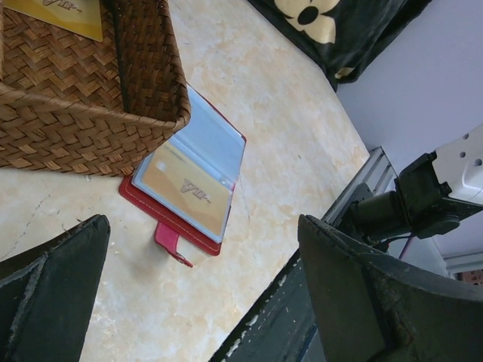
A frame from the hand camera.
- Pushing the yellow card at x=73, y=15 over toward the tan card at x=173, y=176: right or left, camera view?
- right
- If this photo were printed on thin paper and viewed through the back against a light, would the yellow card at x=73, y=15 appear to the right or left of the tan card at x=173, y=176?
- right
